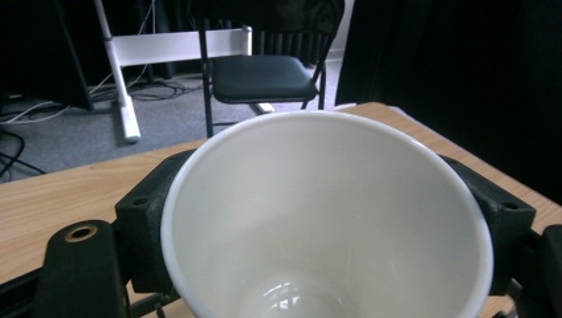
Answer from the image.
estimated depth of the white cup at <325, 219>: 4.4 inches
farther target (the spot at <85, 134>, the spot at <530, 68>): The spot at <85, 134>
the spot at <175, 129> depth from viewpoint: 62.4 inches
3D dist the spot at <85, 134> to the white cup at <325, 219>: 68.8 inches
camera-nearest of the spot at <12, 195> and the spot at <215, 179>: The spot at <215, 179>
3D distance between the spot at <175, 129> and the spot at <530, 68>: 61.0 inches
the spot at <192, 184> depth estimate: 3.1 inches
